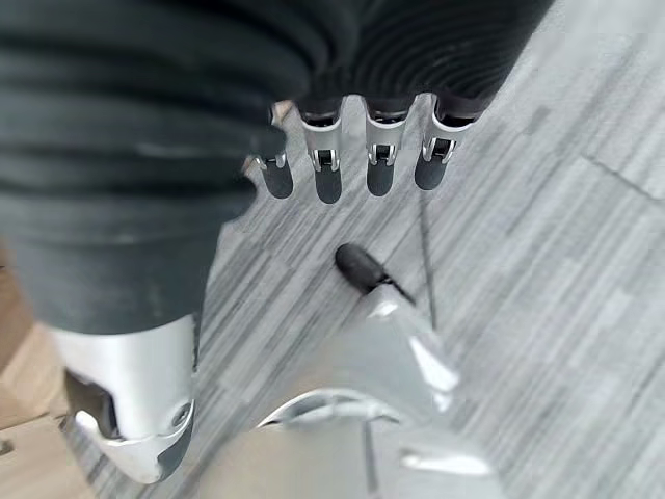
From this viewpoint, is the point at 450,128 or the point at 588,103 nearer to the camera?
the point at 450,128

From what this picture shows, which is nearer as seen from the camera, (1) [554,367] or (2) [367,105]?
(2) [367,105]

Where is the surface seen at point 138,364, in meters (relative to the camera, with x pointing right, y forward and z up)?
(-0.034, 0.061, -0.019)

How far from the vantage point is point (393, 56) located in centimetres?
7.1

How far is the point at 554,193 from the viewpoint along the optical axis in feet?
2.050

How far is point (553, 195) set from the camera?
62.5cm

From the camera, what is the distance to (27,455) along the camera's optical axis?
1.663 ft

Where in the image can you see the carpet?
(561, 260)

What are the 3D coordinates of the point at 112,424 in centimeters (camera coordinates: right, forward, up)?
(-4.3, 6.9, -3.4)

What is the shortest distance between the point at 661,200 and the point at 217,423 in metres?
0.956

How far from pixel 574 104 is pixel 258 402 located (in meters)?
0.851

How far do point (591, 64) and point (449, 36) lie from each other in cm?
84.1

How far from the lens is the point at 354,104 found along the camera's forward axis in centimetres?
65.5

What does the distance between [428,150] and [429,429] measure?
6.45 inches

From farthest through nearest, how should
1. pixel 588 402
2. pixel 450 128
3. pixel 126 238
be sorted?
pixel 588 402
pixel 450 128
pixel 126 238

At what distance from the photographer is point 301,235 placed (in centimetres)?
65.4

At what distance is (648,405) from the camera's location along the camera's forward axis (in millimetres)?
587

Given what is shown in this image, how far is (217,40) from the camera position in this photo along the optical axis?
46 millimetres
